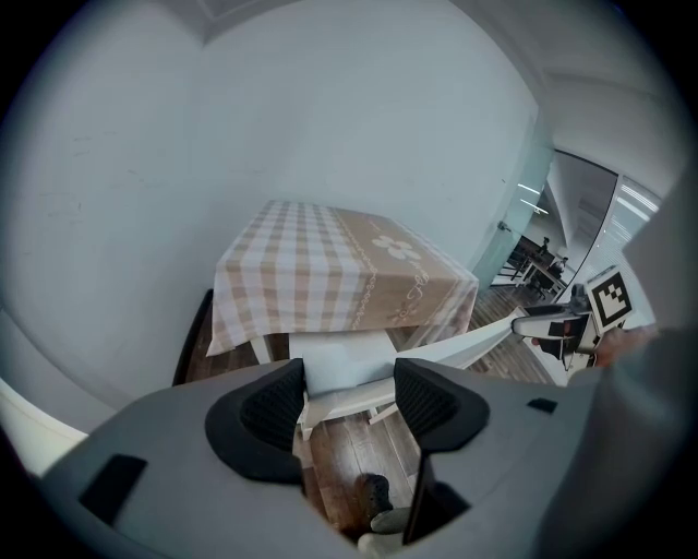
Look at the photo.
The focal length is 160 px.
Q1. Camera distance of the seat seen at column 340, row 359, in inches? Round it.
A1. Depth: 4 inches.

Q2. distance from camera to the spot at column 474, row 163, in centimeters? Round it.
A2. It's roughly 94 centimeters from the lens.

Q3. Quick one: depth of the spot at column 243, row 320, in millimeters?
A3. It's 357 millimeters away.

